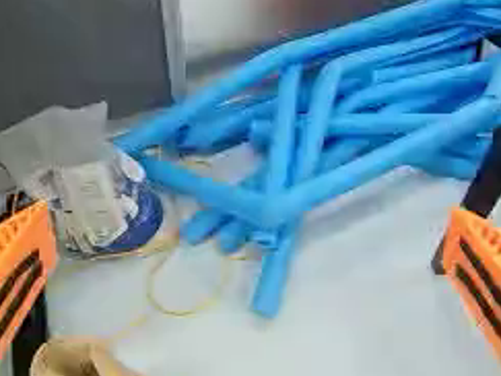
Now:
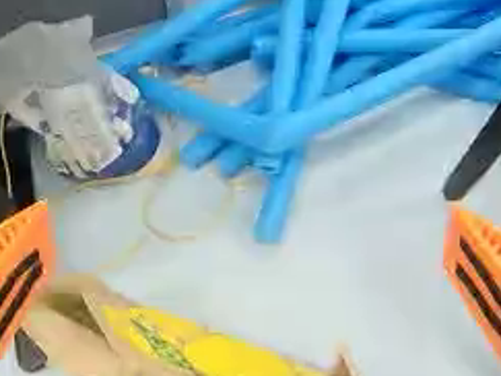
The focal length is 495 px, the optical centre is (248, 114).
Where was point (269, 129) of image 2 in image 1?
[265, 204]
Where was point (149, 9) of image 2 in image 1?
[156, 97]
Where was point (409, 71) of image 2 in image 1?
[393, 151]
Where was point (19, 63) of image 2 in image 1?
[35, 144]
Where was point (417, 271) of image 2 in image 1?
[410, 344]
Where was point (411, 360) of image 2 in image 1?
out of view
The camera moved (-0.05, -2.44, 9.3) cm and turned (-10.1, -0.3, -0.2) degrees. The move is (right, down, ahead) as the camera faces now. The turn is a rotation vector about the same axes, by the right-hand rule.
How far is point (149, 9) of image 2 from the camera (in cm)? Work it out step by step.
Match in image 1: (156, 97)
Lens distortion: small
Corrected for the turn = (156, 97) rotated by (10.1, 0.3, 0.2) degrees = (157, 8)
Disparity in x = 157 − 149 = 8 px, too small to triangulate
Estimated depth ≈ 118.4 cm
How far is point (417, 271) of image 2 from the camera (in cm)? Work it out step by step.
Match in image 1: (410, 344)
Lens distortion: small
Corrected for the turn = (410, 344) rotated by (10.1, 0.3, 0.2) degrees = (402, 246)
Disparity in y = 246 − 271 = -25 px
Pixels from centre = 246 − 114 = 132 px
Depth = (focal length × move down − pixels from centre × move ahead) / disparity = (495 × (-2.44) − 132 × 9.3) / (-25) = (-1207.8 − 1227.6) / (-25) = -2435.4 / (-25) = 97.4 cm
